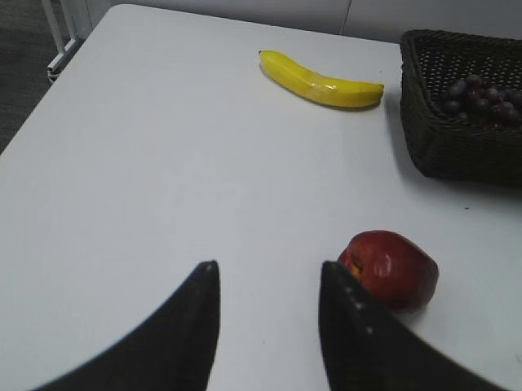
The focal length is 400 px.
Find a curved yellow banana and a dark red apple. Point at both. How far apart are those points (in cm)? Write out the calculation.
Curved yellow banana: pixel (320, 79), depth ≈ 51.0 cm
Dark red apple: pixel (390, 268), depth ≈ 30.0 cm
Difference across the image ≈ 19.6 cm
Depth difference = 51.0 − 30.0 = 21.0 cm
Total distance = √(difference across the image² + depth difference²) = √(19.6² + 21.0²) = 28.7 cm
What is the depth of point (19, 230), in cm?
37.5
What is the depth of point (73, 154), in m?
0.44
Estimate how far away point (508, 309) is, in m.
0.35
